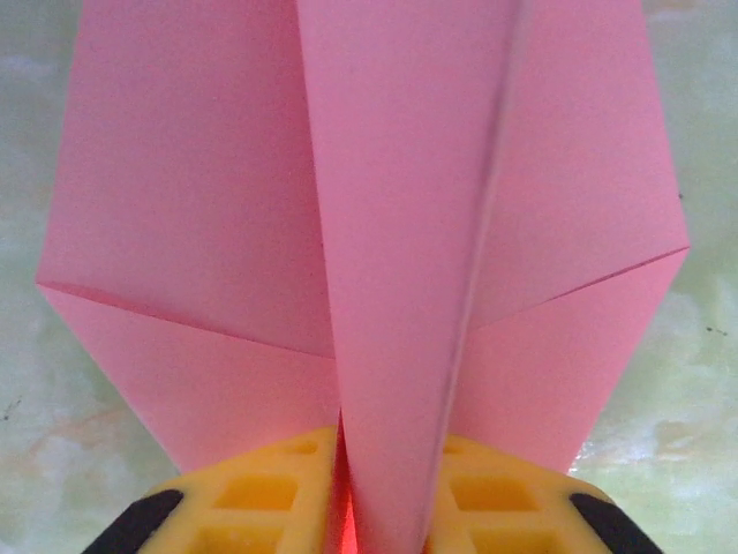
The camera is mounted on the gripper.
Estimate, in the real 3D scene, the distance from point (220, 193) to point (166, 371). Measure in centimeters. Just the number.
3.6
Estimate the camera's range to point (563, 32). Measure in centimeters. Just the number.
7.9
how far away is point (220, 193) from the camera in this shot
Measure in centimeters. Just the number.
8.1
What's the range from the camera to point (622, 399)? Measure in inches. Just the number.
3.7
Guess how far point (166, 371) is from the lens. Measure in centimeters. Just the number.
8.6
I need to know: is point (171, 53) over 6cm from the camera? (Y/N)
Y
